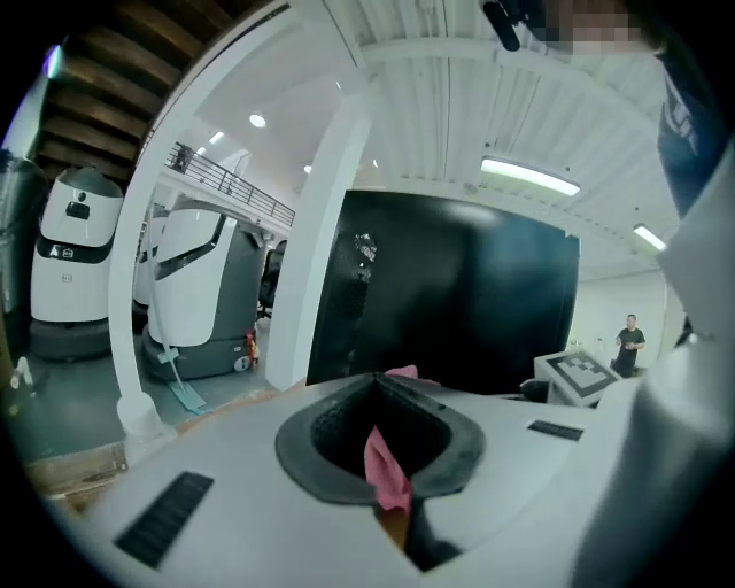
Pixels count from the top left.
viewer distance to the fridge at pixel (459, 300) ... 21.2 centimeters
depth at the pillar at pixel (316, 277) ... 105.9 centimeters
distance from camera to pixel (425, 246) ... 22.4 centimeters
